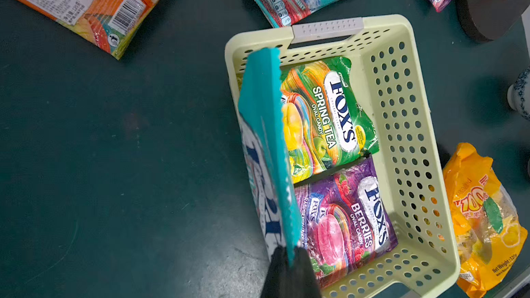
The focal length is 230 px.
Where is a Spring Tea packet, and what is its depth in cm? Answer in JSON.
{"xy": [328, 125], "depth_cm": 27.7}
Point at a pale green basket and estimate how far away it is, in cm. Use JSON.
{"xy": [421, 264], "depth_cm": 28.4}
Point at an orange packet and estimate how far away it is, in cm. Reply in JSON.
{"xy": [489, 232], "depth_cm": 32.6}
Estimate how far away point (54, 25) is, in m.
0.213
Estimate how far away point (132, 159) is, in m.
0.230
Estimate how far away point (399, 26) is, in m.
0.249
